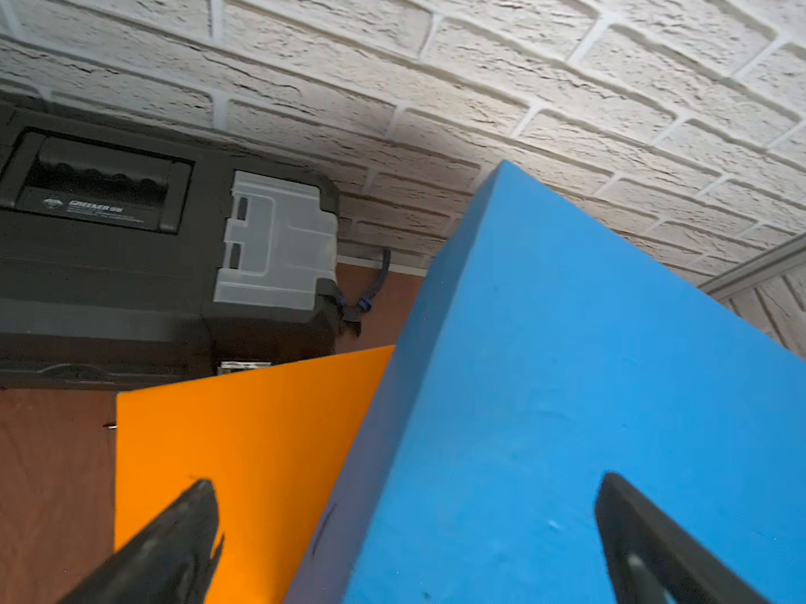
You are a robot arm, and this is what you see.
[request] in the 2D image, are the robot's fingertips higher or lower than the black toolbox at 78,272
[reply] Lower
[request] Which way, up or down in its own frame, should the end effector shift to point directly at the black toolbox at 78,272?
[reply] Down
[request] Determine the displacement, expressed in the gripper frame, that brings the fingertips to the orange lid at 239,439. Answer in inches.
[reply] Left by 4.0 in, down by 3.8 in and forward by 3.8 in
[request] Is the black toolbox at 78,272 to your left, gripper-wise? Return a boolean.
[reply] True
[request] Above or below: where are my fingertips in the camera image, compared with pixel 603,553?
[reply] Above
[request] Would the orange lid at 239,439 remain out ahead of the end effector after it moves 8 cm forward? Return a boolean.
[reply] True
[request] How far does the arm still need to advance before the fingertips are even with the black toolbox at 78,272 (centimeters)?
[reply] 19.7 cm
